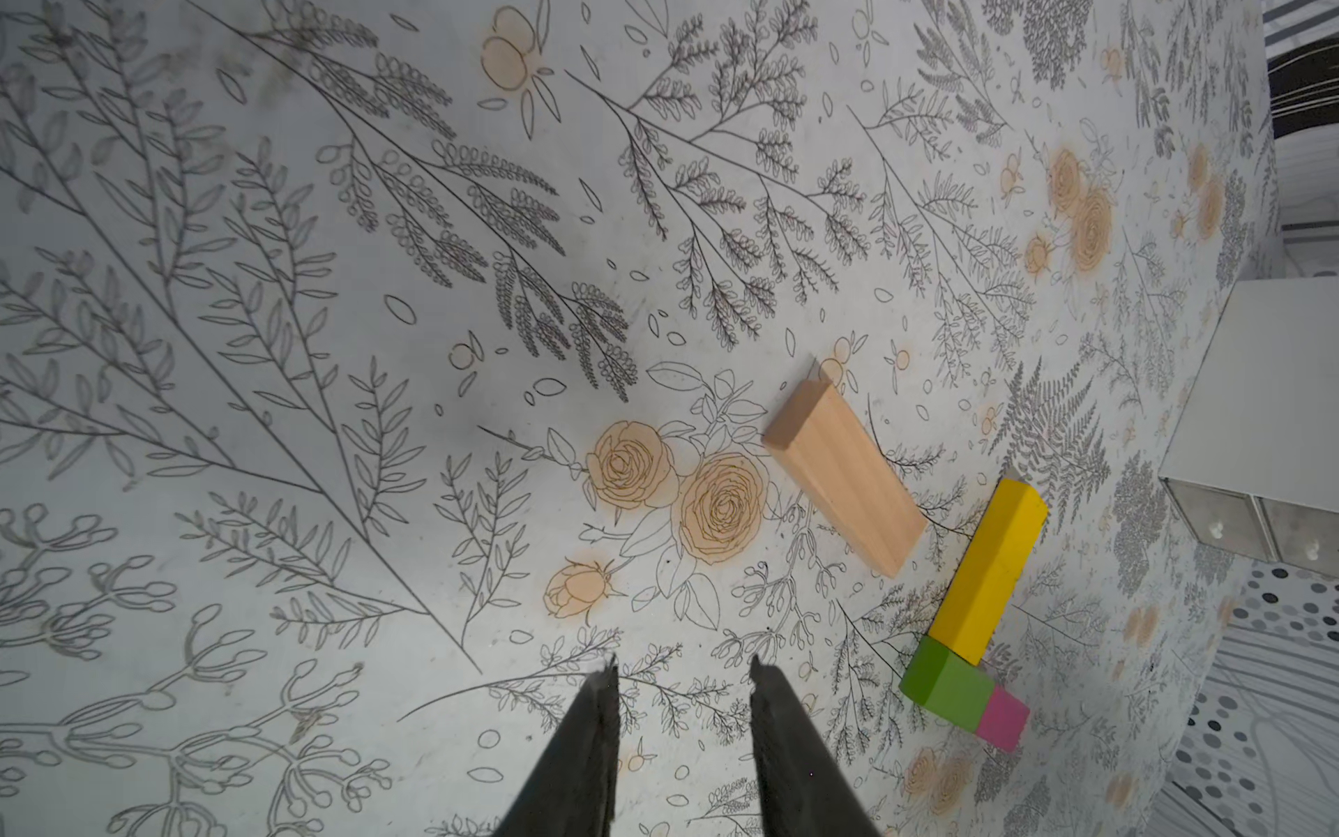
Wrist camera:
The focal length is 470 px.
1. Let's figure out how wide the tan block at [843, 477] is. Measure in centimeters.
Roughly 3.3 cm.
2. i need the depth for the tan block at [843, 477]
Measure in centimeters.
17.7 cm from the camera.
